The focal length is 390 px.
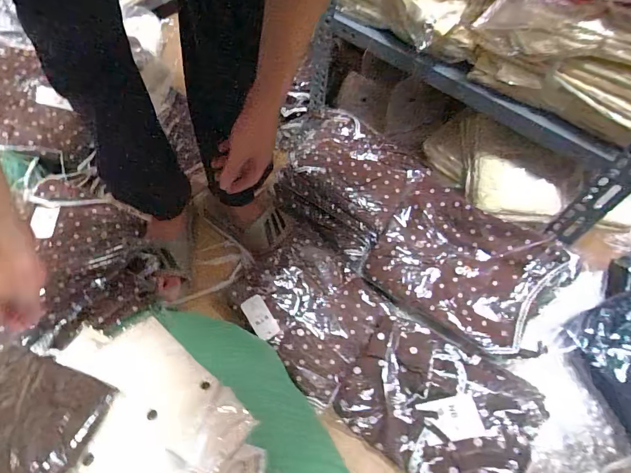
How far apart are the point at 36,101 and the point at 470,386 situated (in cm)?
104.8

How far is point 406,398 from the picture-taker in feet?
2.141

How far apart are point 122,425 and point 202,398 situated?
9.6 cm

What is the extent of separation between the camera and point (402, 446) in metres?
0.637

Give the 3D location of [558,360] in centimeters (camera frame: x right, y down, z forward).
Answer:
(40.0, 20.6, 67.7)

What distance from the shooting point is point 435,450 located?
2.030 feet

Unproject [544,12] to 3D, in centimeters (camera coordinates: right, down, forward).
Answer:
(31.9, -31.3, 57.2)

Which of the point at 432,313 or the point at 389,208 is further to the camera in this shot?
the point at 389,208

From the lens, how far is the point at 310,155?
88.3 cm

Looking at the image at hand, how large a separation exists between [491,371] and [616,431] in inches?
8.38

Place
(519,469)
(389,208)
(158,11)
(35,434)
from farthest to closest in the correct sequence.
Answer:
(158,11) > (389,208) > (519,469) > (35,434)

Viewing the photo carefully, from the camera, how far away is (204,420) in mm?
475

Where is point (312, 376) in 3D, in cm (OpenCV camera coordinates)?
(-0.7, 24.9, 70.1)

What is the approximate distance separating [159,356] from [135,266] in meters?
0.245

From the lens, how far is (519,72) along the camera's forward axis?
63.6 centimetres

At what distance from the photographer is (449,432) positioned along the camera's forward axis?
0.624 metres

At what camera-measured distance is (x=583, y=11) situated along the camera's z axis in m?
0.556

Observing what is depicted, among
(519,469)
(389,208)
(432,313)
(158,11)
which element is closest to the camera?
(519,469)

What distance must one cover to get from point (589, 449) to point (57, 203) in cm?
95.1

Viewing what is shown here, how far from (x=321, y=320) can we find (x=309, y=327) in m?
0.028

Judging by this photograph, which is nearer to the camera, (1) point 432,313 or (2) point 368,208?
(1) point 432,313

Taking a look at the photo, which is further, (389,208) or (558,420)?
(389,208)

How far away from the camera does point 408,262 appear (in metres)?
0.756
